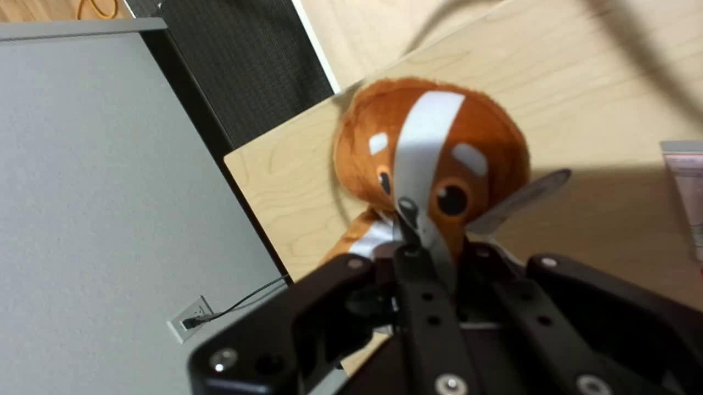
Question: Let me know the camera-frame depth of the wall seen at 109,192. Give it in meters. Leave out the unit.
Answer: 1.061

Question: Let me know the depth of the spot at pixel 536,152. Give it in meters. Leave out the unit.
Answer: 0.237

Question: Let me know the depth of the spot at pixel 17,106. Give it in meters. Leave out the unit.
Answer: 0.961

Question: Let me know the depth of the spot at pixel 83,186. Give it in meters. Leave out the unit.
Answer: 1.016

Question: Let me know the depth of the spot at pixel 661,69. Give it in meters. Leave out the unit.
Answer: 0.197

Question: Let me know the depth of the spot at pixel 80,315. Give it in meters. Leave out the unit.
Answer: 0.932

